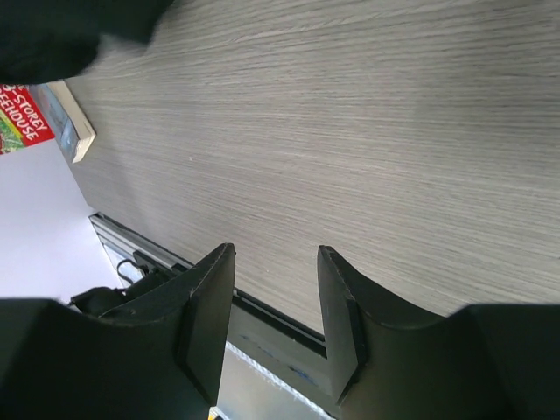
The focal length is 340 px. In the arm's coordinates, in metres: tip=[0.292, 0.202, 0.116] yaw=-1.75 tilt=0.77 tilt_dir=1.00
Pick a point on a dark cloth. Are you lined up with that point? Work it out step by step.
Dark cloth: at (49, 37)
Going straight down, the gripper lands at: (386, 168)
Gap right in the picture ≈ -0.236 m
Gap up in the picture ≈ 0.061 m
Picture right, in the arm's axes = (cos(yaw), sin(yaw)) = (cos(-1.75), sin(-1.75)) = (-0.178, -0.984)
Picture up, in the arm's axes = (-sin(yaw), cos(yaw)) = (0.984, -0.178)
Move = gap right × picture right + gap up × picture up = -0.236 × (-0.178, -0.984) + 0.061 × (0.984, -0.178) = (0.102, 0.221) m
New position = tip + move = (0.292, 0.202) + (0.102, 0.221) = (0.394, 0.423) m
Distance to move = √(0.102² + 0.221²) = 0.243 m
Lined up (within 0.02 m)? 0.243 ≥ 0.02, so no
